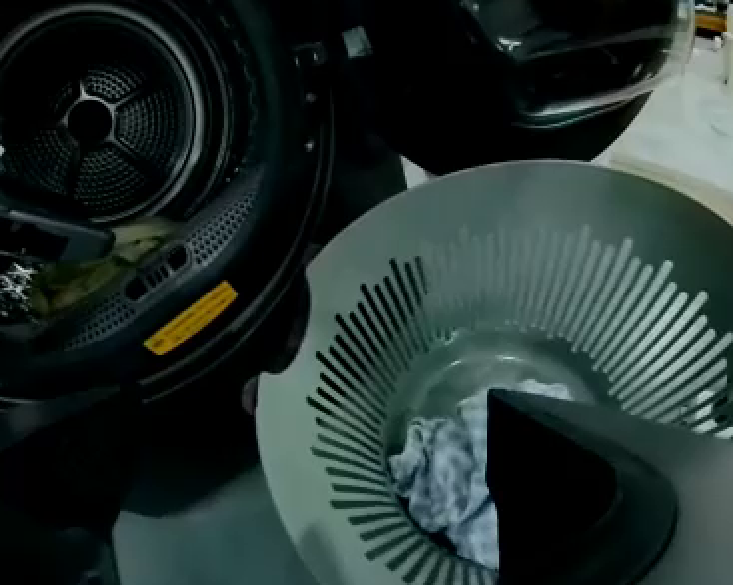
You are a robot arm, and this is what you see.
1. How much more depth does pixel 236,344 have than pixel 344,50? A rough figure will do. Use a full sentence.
Relative to pixel 344,50, pixel 236,344 is further back by 10 cm.
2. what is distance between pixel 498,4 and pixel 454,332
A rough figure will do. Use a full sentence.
Pixel 454,332 lies at a distance from pixel 498,4 of about 38 cm.
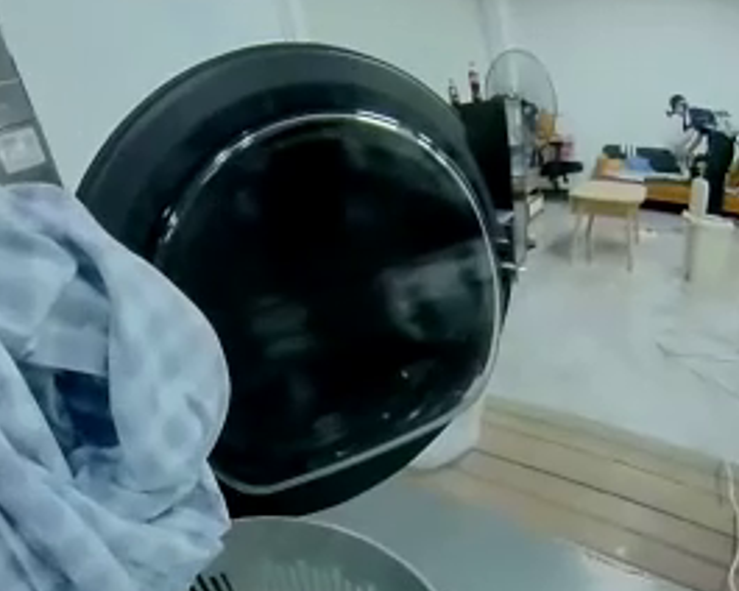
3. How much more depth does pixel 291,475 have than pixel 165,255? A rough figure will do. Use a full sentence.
Relative to pixel 165,255, pixel 291,475 is further back by 7 cm.
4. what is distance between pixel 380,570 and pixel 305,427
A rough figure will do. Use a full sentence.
Pixel 305,427 lies at a distance from pixel 380,570 of about 15 cm.
